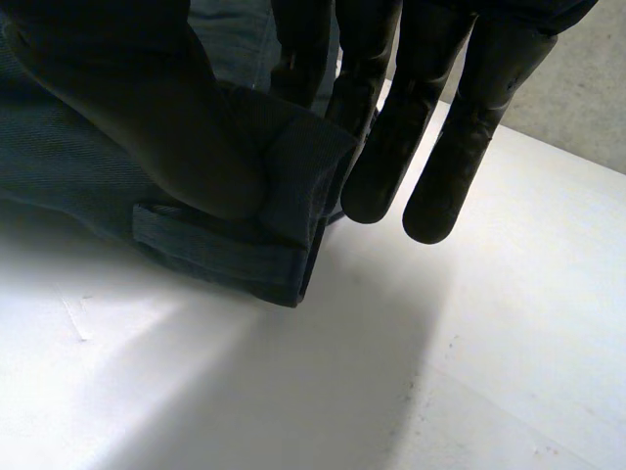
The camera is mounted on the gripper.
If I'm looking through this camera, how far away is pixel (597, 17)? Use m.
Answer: Roughly 0.491 meters from the viewpoint.
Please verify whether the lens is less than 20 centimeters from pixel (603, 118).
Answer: Nope
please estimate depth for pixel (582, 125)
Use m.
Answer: That's 0.542 meters.
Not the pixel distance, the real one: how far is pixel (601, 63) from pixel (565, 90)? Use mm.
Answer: Best guess: 47 millimeters.
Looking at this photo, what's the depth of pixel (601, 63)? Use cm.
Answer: It's roughly 50.6 centimeters from the lens.
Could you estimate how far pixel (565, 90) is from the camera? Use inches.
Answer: Depth: 21.1 inches.
